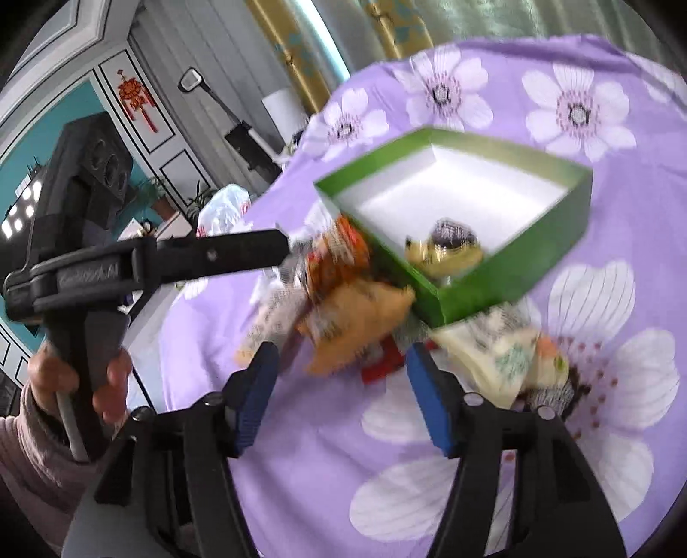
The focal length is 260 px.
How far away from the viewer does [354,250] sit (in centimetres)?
21.7

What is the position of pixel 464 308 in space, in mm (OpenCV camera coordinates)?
(72, 17, 147)

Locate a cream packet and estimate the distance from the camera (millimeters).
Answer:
(493, 351), 118 millimeters

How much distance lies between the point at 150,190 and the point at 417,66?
7.359 feet

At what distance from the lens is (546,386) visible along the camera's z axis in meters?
0.121

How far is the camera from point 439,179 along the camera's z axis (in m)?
0.347

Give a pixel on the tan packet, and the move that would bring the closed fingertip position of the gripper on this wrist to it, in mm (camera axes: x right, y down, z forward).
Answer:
[356, 322], offset (6, -11, 32)

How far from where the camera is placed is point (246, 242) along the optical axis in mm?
113

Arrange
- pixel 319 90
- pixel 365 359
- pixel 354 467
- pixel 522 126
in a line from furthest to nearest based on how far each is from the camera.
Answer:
pixel 319 90 > pixel 522 126 > pixel 365 359 > pixel 354 467

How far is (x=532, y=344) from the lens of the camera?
0.380ft

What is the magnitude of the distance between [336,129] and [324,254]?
0.574m

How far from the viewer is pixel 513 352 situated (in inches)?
4.43

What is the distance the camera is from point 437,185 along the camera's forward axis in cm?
33.7

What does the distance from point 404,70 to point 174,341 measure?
67.8 centimetres

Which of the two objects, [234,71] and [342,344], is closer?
[342,344]

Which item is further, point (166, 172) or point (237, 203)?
point (166, 172)

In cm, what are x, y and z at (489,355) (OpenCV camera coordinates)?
(7.4, 3.9, 11.7)

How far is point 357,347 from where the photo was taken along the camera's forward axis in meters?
0.162

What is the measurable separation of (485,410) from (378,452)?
0.353 feet
